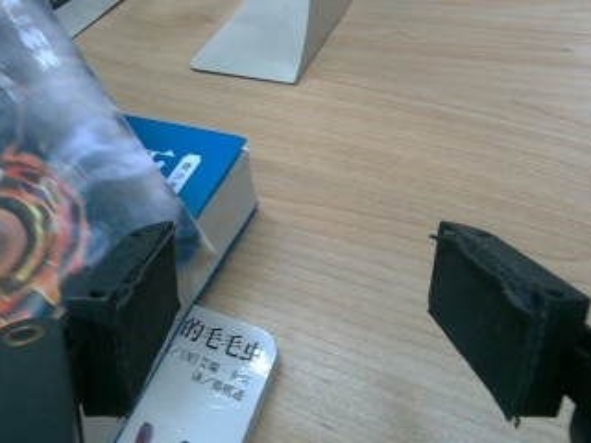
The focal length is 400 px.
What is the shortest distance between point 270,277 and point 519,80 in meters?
0.183

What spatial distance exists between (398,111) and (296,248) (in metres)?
0.104

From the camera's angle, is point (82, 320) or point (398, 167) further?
point (398, 167)

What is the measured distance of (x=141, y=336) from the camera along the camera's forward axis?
0.071m

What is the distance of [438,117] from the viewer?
222mm

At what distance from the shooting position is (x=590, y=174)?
0.189 metres

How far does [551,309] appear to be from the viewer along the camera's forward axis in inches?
2.58

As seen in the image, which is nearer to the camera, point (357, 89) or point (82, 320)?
point (82, 320)

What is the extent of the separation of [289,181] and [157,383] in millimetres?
111

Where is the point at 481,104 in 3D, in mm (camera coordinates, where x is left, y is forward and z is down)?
(-101, 224, -64)

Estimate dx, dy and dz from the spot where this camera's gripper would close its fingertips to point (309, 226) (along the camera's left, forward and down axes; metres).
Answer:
(-0.004, 0.075, -0.004)

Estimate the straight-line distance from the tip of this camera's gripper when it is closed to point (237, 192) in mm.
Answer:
66

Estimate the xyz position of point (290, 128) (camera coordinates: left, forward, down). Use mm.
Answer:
(3, 228, -53)

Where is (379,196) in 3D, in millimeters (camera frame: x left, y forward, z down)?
(-39, 193, -12)

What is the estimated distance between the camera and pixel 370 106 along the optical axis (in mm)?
233

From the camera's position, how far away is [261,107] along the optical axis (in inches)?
9.54

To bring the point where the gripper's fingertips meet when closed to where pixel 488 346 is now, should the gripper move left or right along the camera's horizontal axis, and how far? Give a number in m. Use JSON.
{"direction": "right", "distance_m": 0.035}

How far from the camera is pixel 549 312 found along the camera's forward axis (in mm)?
66

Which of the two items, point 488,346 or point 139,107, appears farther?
point 139,107

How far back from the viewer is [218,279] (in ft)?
0.574

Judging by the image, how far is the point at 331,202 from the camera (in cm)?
19.4

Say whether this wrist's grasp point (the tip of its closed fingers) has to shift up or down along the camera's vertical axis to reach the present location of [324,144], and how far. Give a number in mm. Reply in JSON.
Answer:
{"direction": "up", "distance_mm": 48}

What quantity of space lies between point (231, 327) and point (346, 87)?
164 millimetres

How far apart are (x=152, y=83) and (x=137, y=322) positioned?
242mm

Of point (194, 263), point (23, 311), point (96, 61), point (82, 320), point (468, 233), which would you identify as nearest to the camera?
point (82, 320)

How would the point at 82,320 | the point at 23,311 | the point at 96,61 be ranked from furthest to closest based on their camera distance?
the point at 96,61
the point at 23,311
the point at 82,320

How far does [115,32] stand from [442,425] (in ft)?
1.168
